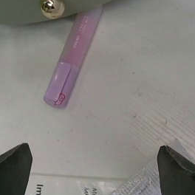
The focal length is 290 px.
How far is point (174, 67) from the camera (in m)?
0.28
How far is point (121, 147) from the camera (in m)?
0.28
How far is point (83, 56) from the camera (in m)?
0.30
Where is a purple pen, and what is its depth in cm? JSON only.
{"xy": [72, 57], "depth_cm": 29.1}
